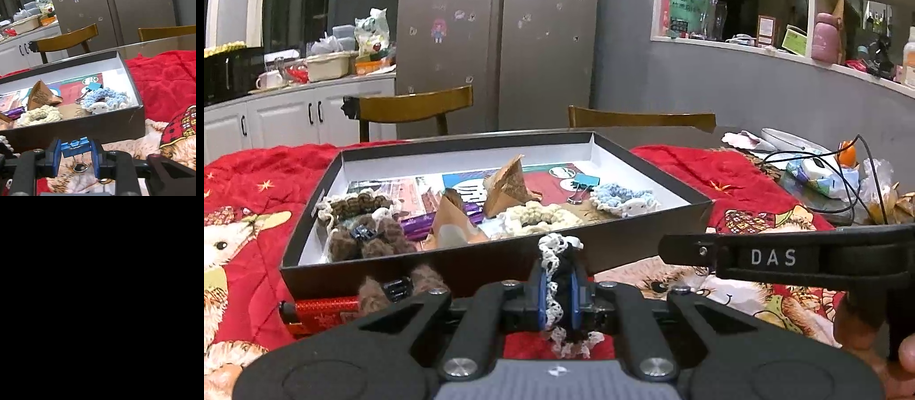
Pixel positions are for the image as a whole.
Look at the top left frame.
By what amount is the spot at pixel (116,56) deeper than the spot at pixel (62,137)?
0.178 m
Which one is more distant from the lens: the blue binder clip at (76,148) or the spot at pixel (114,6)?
the spot at pixel (114,6)
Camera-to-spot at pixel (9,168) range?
0.081 m
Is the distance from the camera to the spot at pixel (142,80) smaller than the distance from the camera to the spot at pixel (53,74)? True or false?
true
